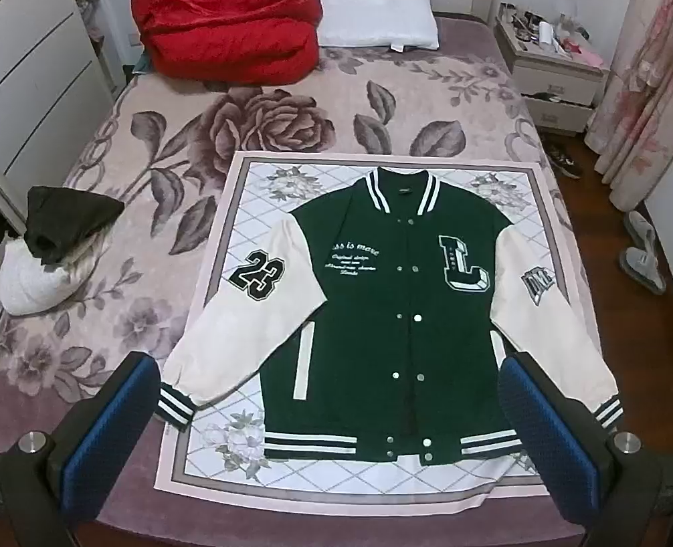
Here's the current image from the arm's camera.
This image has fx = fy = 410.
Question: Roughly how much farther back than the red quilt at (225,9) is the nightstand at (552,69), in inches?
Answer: 17.5 inches

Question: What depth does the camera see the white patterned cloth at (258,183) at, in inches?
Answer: 42.3 inches

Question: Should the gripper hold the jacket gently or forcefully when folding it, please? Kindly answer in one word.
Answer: gently

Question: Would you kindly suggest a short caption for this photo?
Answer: Jacket laid out on a bed

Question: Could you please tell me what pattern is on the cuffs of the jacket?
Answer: dark and white stripes

